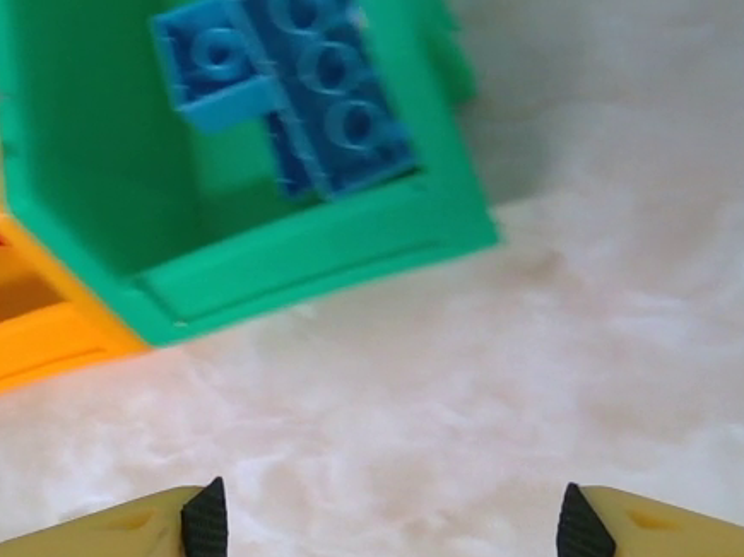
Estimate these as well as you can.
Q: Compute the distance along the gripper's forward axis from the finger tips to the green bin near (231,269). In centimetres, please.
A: It's 10.6 cm.
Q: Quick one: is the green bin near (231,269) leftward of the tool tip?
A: yes
